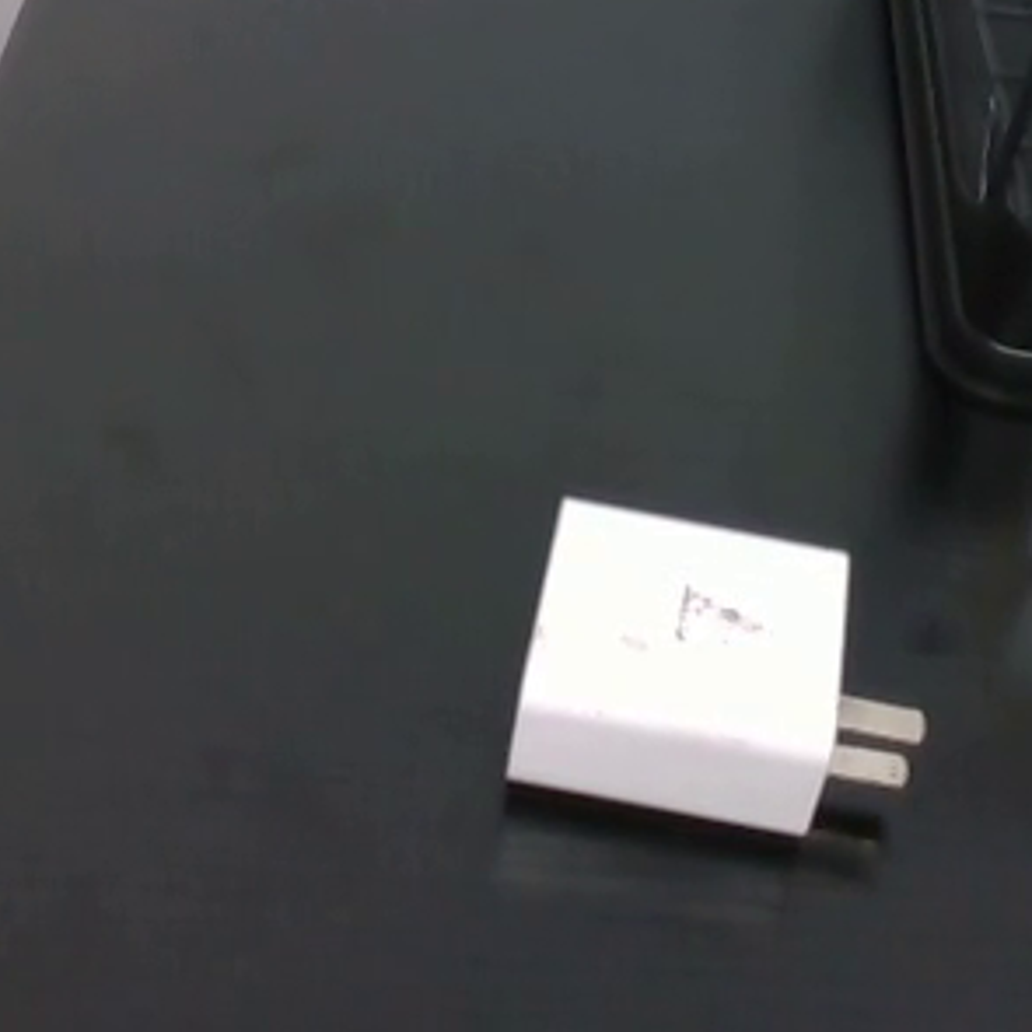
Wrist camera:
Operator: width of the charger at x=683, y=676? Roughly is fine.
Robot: 0.07 meters
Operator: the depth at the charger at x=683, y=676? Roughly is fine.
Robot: 0.36 meters
